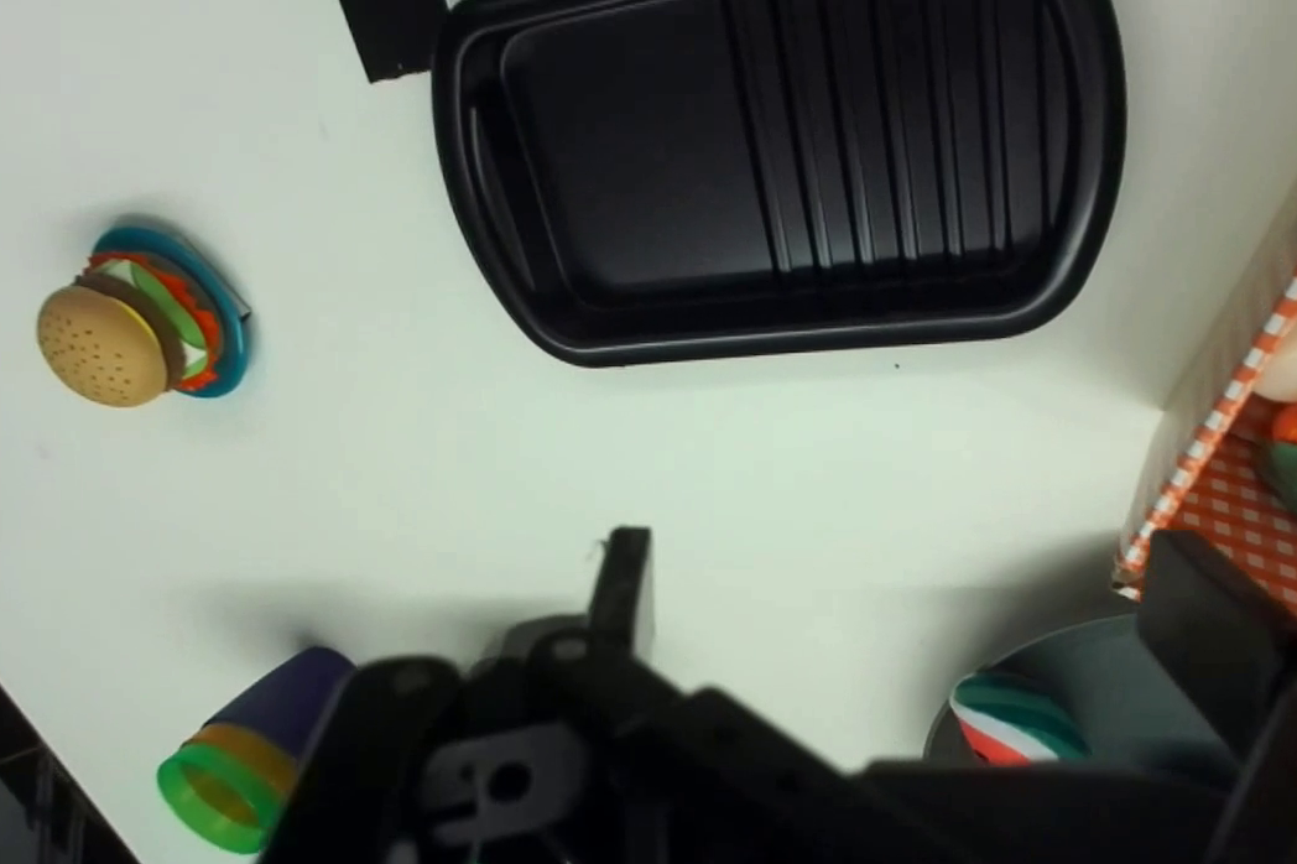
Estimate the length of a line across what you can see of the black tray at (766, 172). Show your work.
Actual size ~ 26.3 cm
Edge pixels: (447, 180), (1118, 180)
Apparent size = 1118 - 447 = 671 px
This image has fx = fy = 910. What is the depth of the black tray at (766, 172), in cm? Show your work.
Distance = focal length * actual size / apparent size = 910 * 26.3 / 671 = 35.7 cm
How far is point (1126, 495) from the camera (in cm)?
38.8
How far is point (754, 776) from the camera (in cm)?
8.6
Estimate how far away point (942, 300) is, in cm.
35.1
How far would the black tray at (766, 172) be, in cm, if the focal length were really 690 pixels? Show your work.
Distance = focal length * actual size / apparent size = 690 * 26.3 / 671 = 27.0 cm
